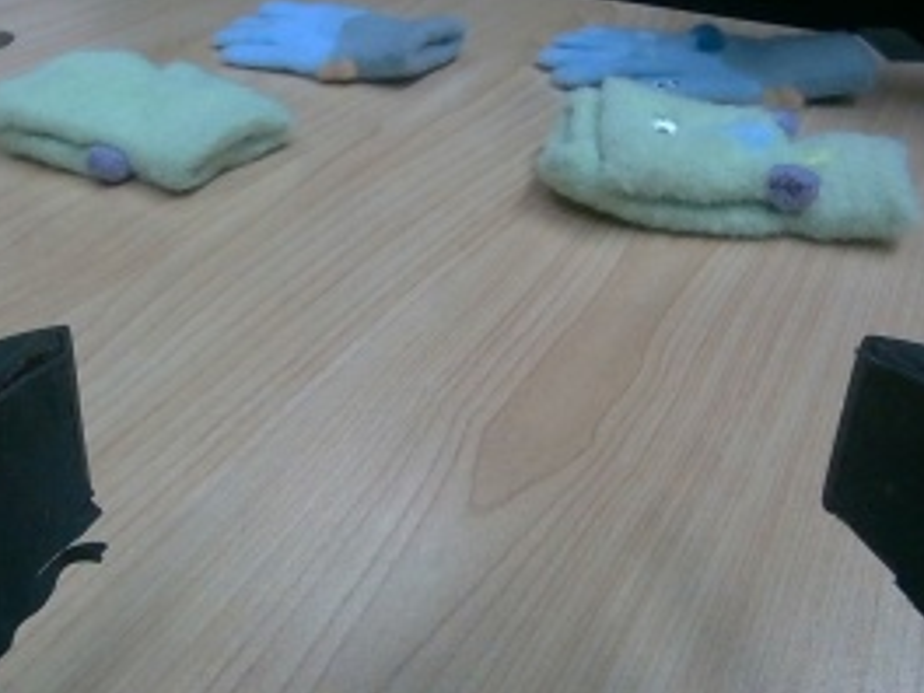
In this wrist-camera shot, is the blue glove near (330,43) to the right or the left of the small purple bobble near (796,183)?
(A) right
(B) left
B
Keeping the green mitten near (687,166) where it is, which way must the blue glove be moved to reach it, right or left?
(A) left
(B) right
B
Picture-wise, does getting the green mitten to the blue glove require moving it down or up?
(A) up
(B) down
A
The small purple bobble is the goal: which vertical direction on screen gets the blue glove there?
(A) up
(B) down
B
